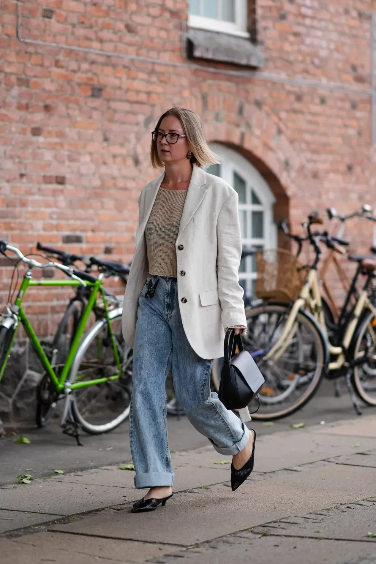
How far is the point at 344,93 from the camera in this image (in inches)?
591

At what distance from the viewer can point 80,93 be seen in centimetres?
1168

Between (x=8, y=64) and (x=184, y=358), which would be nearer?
(x=184, y=358)

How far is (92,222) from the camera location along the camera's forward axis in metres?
11.8

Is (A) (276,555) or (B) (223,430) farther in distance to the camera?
(B) (223,430)

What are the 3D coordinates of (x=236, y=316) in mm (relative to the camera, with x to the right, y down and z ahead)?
(241, 173, 6870)

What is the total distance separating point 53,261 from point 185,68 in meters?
2.77

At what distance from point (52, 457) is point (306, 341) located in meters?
3.11

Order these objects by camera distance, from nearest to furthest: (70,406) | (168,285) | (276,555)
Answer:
(276,555)
(168,285)
(70,406)

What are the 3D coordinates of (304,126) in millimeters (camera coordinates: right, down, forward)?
(1207, -1609, 14367)

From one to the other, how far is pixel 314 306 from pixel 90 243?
197 centimetres

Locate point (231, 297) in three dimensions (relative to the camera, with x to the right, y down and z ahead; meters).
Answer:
(0.22, 0.08, 6.92)

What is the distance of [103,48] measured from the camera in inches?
470

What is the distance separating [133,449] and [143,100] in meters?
6.02

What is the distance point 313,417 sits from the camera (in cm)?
1145

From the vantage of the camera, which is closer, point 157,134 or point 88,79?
point 157,134

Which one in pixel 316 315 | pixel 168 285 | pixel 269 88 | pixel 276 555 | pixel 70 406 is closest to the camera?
pixel 276 555

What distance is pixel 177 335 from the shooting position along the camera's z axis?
6.98 metres

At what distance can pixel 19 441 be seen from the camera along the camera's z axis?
979 cm

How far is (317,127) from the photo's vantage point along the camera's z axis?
14569 millimetres

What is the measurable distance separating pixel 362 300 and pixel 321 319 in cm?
51

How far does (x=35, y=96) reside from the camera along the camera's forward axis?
36.9ft

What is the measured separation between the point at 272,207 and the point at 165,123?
7290mm
